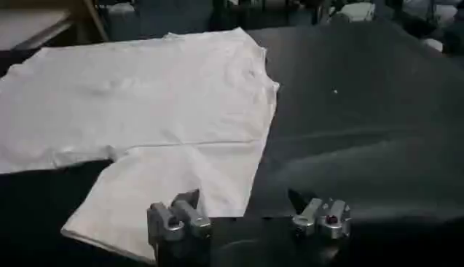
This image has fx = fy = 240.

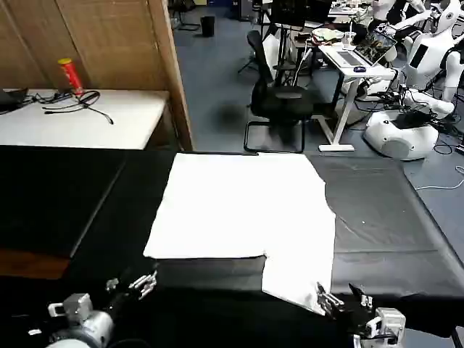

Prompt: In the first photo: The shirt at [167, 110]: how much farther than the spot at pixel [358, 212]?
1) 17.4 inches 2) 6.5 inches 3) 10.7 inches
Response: 2) 6.5 inches

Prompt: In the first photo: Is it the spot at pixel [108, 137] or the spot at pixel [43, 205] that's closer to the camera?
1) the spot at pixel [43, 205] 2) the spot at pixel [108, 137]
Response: 1) the spot at pixel [43, 205]

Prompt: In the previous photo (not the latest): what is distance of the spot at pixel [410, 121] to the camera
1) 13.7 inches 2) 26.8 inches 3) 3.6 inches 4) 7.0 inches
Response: 1) 13.7 inches

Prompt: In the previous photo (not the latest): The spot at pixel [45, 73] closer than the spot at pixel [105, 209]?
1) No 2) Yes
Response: 1) No

